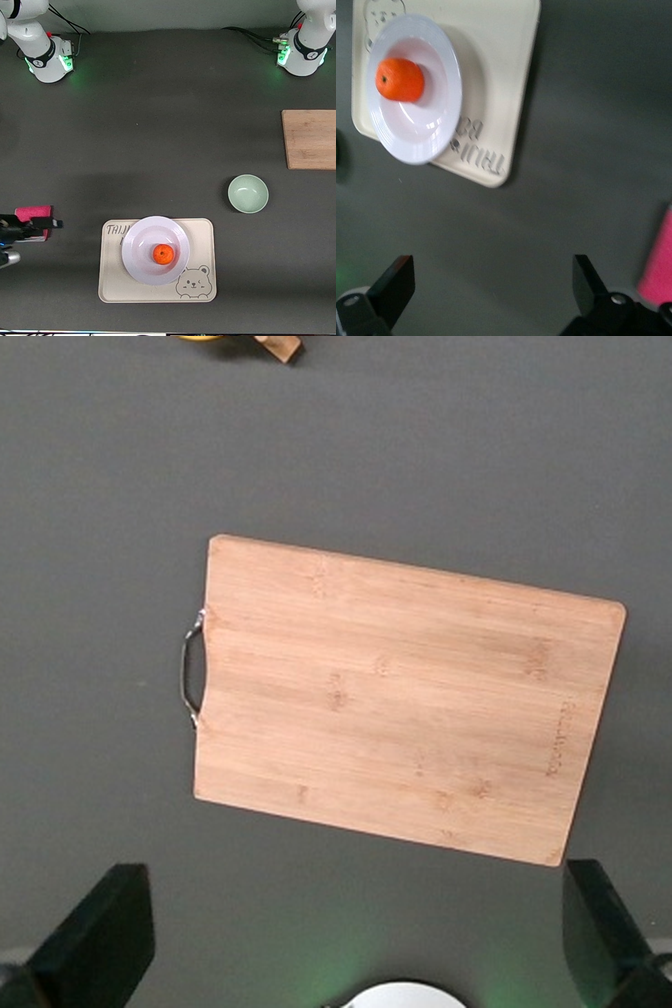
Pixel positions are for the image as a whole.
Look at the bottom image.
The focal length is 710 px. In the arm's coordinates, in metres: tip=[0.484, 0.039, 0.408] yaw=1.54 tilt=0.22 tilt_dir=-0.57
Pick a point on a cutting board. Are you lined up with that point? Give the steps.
Cutting board: at (403, 723)
Spot straight below the gripper: (448, 580)
Error right in the image: about -0.038 m
Error up in the image: about -0.121 m
Image right, in the arm's axes = (cos(yaw), sin(yaw)) = (cos(1.54), sin(1.54)) = (0.031, 1.000)
Image up, in the arm's axes = (-sin(yaw), cos(yaw)) = (-1.000, 0.031)
Move = error right * image right + error up * image up = -0.038 * (0.031, 1.000) + (-0.121) * (-1.000, 0.031) = (0.120, -0.042) m
Goal = tip + move = (0.484, 0.039) + (0.120, -0.042) = (0.604, -0.003) m
Distance to move = sqrt(0.120^2 + (-0.042)^2) = 0.127 m
Lined up (within 0.02 m)? 0.127 >= 0.02, so no
